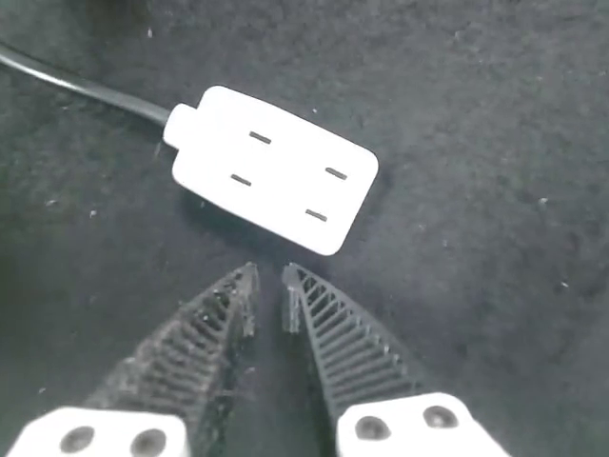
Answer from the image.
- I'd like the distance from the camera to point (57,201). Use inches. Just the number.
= 5.1
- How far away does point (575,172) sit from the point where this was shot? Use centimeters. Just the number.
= 13.2
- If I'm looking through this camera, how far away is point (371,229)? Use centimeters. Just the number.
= 13.2
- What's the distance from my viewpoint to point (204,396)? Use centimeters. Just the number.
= 8.4
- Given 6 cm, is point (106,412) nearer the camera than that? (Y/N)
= N.
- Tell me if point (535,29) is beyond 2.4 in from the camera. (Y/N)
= Y.
